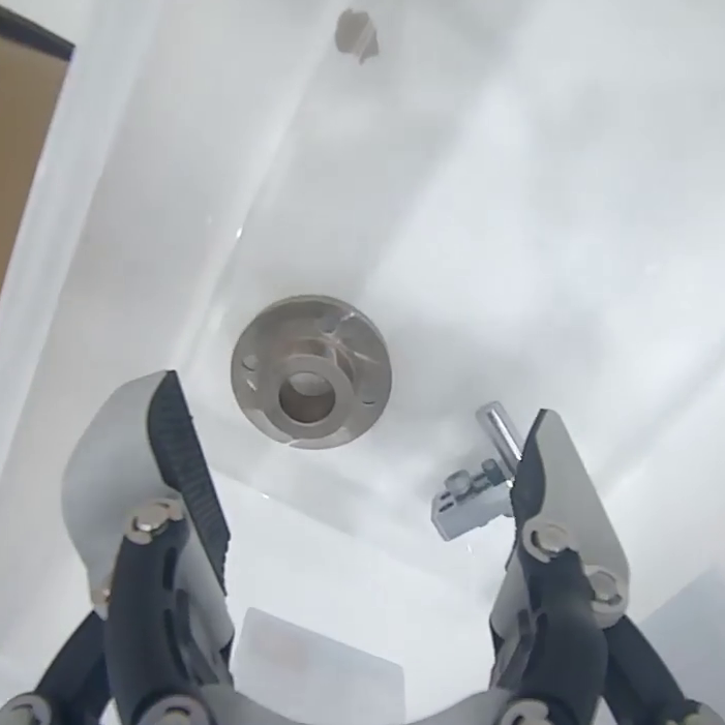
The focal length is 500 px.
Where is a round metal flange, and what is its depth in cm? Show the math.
Pixel: (307, 372)
Endpoints: (230, 372), (391, 372)
Apparent size = 391 - 230 = 161 px
Physical size ≈ 5.4 cm
Distance from the camera = focal length * physical size / apparent size = 500 * 5.4 / 161 = 16.8 cm
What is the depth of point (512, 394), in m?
0.182
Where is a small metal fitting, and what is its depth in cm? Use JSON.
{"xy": [466, 492], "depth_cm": 18.7}
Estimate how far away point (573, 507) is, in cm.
10.0
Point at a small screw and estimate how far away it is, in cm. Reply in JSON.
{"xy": [357, 34], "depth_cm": 13.4}
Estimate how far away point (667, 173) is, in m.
0.148
